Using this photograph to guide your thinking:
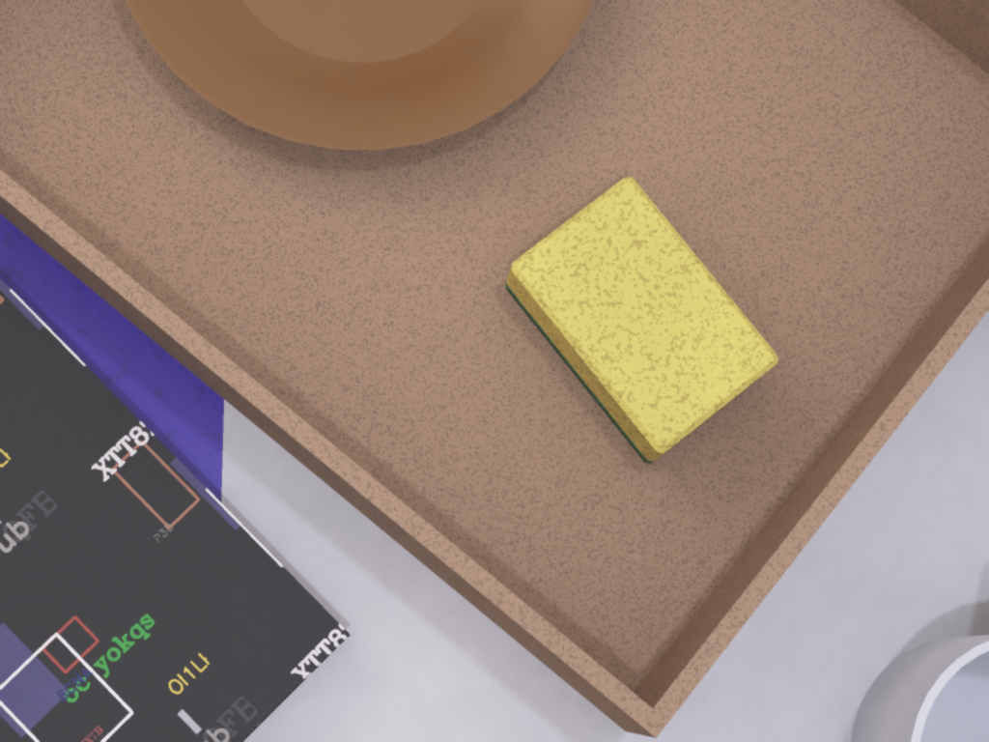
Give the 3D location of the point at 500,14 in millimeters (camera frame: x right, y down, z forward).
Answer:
(2, -139, 687)

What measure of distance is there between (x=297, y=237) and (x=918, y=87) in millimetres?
253

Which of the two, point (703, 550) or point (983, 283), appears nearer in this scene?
point (983, 283)

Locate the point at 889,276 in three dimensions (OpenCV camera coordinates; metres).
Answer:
(0.154, -0.037, 0.687)

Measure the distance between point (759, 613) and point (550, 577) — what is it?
8.1 centimetres

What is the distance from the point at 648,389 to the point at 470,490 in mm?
79

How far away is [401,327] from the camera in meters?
0.67

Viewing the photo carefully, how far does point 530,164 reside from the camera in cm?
68.6

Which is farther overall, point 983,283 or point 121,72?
point 121,72

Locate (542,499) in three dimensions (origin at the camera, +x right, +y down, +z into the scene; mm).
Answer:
(18, 49, 664)

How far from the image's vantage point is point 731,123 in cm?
69.4

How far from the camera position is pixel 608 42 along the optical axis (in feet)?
2.29

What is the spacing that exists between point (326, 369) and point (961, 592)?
25.5cm

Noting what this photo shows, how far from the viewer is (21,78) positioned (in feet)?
2.23

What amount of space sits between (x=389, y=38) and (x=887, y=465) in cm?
25.4

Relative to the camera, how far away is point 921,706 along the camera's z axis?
1.925 feet

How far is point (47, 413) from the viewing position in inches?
25.15

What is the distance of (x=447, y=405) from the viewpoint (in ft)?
2.19

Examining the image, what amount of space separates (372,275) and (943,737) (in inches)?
10.84

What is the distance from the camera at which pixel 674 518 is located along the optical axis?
666mm
